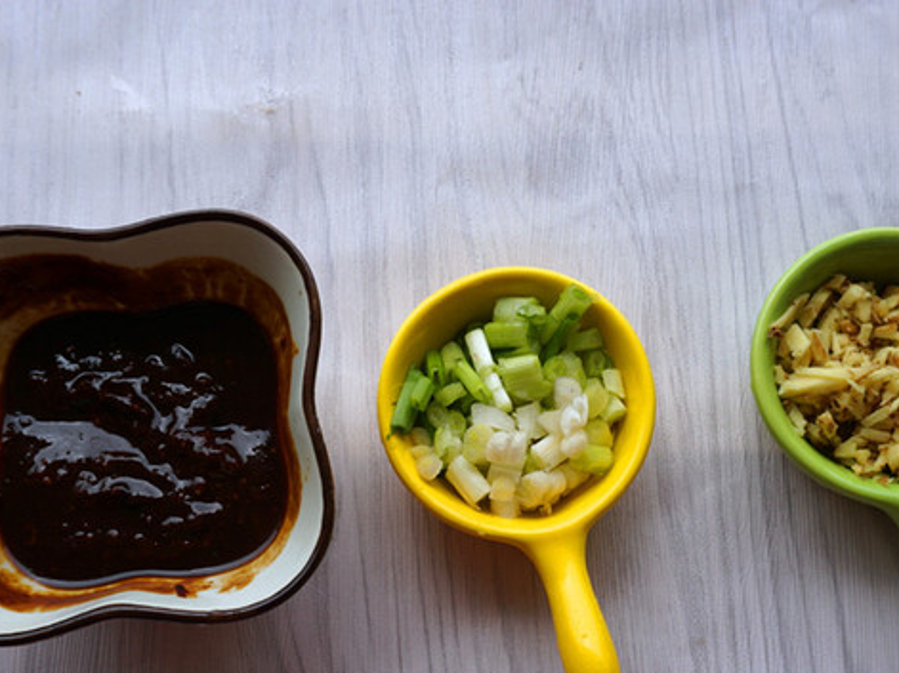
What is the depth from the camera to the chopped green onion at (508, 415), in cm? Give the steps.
Edges: (393, 401), (627, 401)
Real span parallel to the image plane ≈ 6.4 cm
Span in the image = 627 − 393 = 234 px
Focal length ≈ 1150 px
Depth = focal length × real span / span in the image = 1150 × 6.4 / 234 = 31.5 cm
